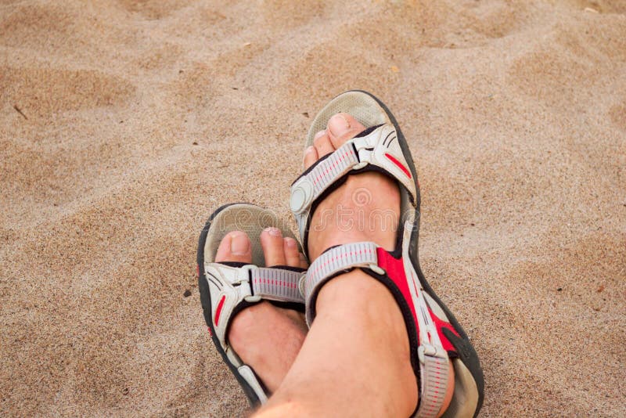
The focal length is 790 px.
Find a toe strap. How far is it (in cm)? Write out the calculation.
Position in the image: (347, 163)
Endpoints: (289, 202), (399, 145)
Apparent size = sqrt((399 - 289)^2 + (202 - 145)^2) = 124 px
Actual size ≈ 11.9 cm
Distance from the camera = focal length * actual size / apparent size = 790 * 11.9 / 124 = 75.8 cm
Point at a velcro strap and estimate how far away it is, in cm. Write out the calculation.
Position in the image: (336, 266)
Endpoints: (302, 292), (373, 243)
Apparent size = sqrt((373 - 302)^2 + (292 - 243)^2) = 86 px
Actual size ≈ 7.3 cm
Distance from the camera = focal length * actual size / apparent size = 790 * 7.3 / 86 = 67.1 cm
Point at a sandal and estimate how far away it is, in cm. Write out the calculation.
Position in the image: (242, 283)
Endpoints: (240, 203), (253, 405)
Apparent size = sqrt((253 - 240)^2 + (405 - 203)^2) = 202 px
Actual size ≈ 18.5 cm
Distance from the camera = focal length * actual size / apparent size = 790 * 18.5 / 202 = 72.4 cm
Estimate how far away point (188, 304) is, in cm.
76.9
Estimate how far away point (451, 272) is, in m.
0.773
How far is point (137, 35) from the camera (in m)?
1.025
